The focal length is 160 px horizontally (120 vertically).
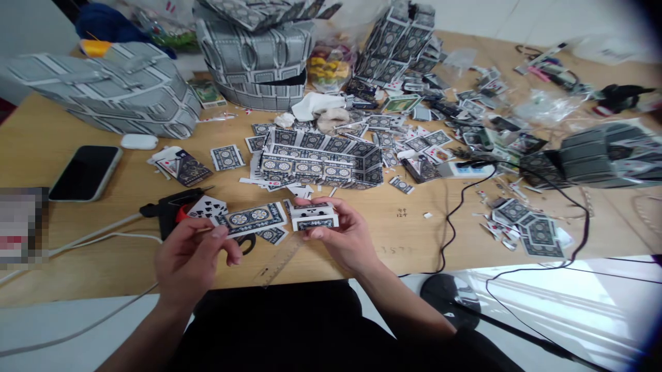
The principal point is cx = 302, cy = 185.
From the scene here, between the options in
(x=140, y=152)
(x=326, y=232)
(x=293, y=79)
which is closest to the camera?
(x=326, y=232)

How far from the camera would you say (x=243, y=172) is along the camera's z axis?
1.171 feet

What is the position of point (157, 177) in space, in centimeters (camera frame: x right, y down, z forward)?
(-29.8, -2.1, 33.3)

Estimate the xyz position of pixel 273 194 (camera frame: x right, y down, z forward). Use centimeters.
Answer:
(-6.2, 2.7, 34.4)

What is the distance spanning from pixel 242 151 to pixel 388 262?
43.9 cm

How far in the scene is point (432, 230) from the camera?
36.1cm

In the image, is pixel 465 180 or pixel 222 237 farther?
pixel 465 180

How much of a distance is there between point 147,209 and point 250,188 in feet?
0.594

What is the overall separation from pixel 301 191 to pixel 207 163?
21.8 centimetres

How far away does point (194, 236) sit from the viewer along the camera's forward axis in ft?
0.661

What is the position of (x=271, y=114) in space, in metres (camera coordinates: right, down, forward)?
(-0.084, -0.254, 0.437)

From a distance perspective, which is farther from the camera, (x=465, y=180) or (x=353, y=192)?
(x=465, y=180)

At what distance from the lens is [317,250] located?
0.311m

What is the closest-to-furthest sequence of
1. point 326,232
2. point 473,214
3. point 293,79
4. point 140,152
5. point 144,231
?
point 326,232, point 144,231, point 140,152, point 473,214, point 293,79

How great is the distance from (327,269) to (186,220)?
0.262 meters

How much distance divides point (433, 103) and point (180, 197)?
2.562 feet

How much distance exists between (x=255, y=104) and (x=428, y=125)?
51.0cm

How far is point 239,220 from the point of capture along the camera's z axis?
20.1cm

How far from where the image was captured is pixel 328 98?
0.419 m

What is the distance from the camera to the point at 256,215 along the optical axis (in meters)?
0.201

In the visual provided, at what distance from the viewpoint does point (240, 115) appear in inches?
16.35

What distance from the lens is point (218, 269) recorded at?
28.2cm

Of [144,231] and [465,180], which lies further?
[465,180]
